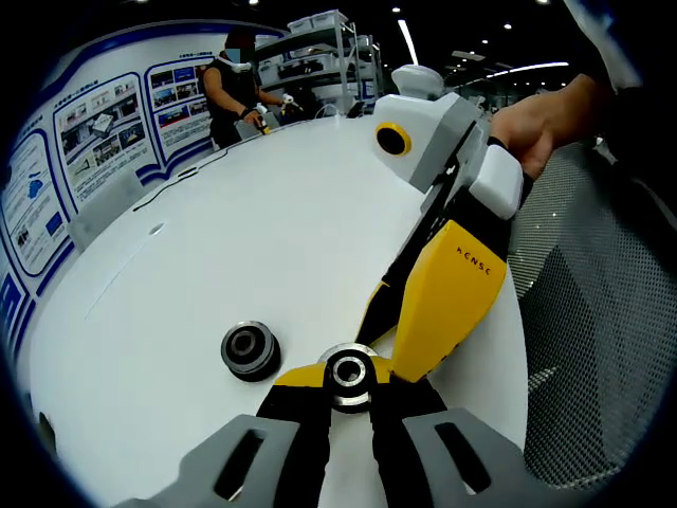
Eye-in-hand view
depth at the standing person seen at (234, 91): 962 millimeters
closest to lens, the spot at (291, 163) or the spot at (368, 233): the spot at (368, 233)
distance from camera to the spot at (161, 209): 446 millimeters
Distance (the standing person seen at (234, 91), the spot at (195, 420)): 1541 millimeters
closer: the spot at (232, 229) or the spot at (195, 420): the spot at (195, 420)
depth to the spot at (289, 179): 413 millimeters
